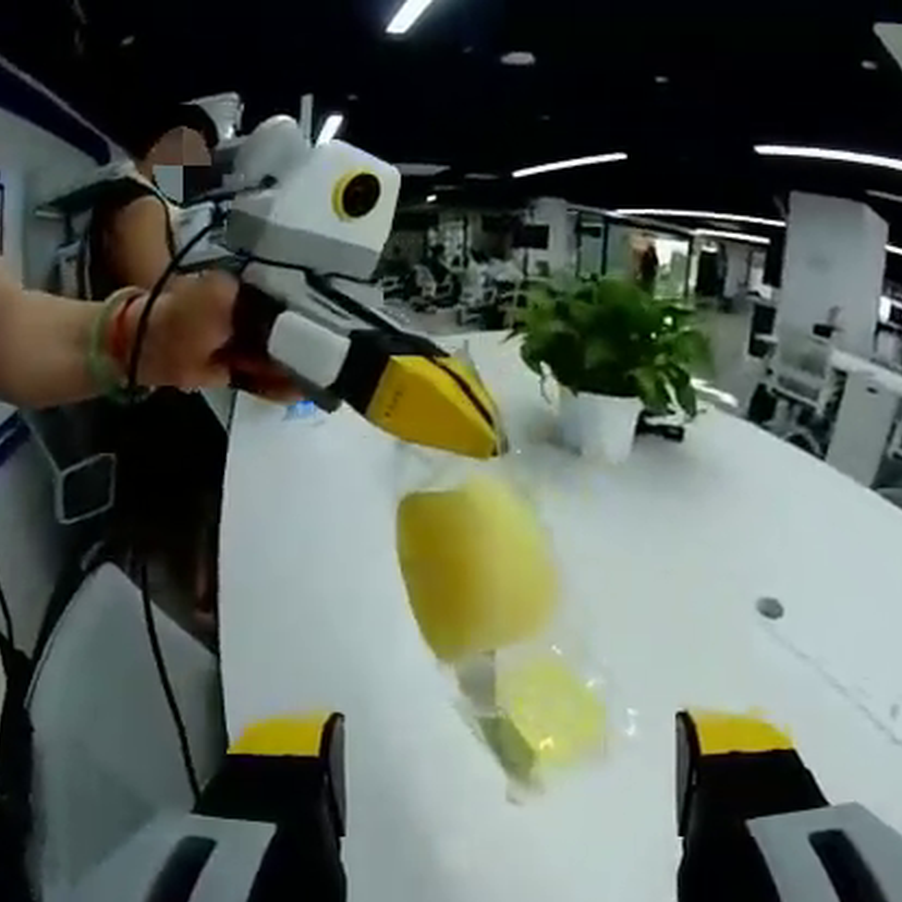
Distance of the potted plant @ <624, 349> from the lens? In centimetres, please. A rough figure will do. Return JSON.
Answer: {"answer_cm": 68}
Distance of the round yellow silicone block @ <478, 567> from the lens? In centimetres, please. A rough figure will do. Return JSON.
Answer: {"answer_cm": 17}
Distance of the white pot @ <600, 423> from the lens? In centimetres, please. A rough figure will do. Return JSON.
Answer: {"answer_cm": 77}
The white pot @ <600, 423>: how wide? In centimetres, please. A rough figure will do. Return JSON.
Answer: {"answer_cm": 13}
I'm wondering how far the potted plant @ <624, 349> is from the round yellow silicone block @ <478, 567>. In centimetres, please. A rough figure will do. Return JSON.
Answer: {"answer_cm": 61}
